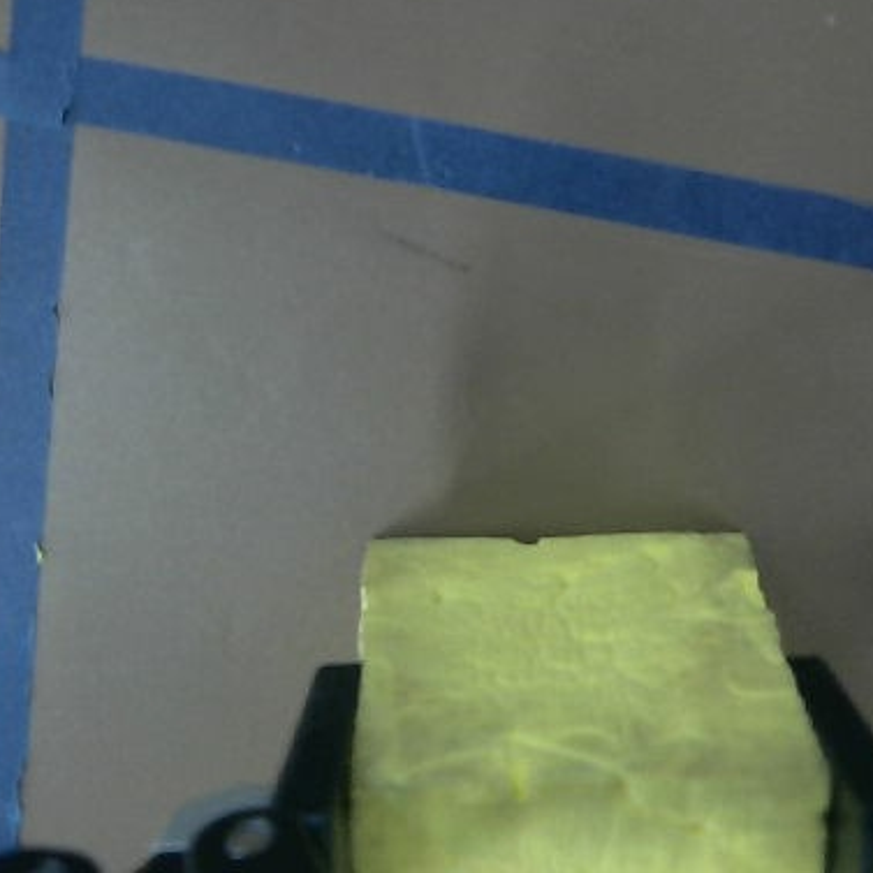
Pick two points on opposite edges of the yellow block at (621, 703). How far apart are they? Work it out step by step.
True span ~ 5.6 cm
Endpoints: (362, 703), (800, 703)
Span in the image = 800 - 362 = 438 px
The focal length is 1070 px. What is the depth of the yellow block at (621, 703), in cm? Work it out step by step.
Distance = focal length * true span / span in the image = 1070 * 5.6 / 438 = 13.7 cm
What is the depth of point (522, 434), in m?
0.17
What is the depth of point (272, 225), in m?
0.16
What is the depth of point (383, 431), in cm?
17.1
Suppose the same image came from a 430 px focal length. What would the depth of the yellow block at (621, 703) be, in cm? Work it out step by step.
Distance = focal length * true span / span in the image = 430 * 5.6 / 438 = 5.5 cm
